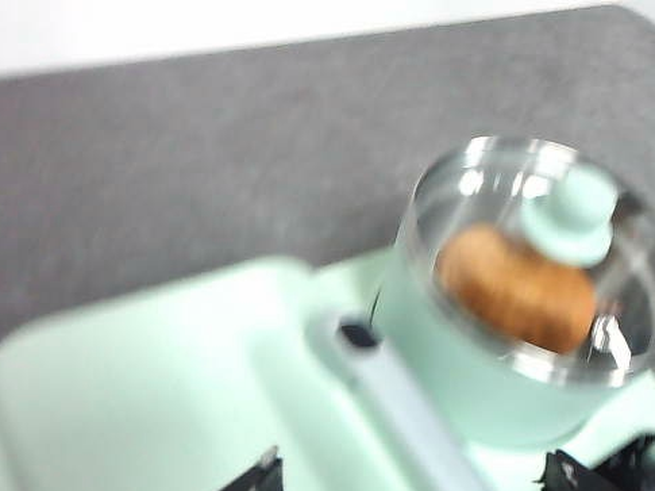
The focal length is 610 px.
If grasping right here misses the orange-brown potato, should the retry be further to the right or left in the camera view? right
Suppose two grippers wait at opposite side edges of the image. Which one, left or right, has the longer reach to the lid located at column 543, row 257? left
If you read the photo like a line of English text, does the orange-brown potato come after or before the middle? after
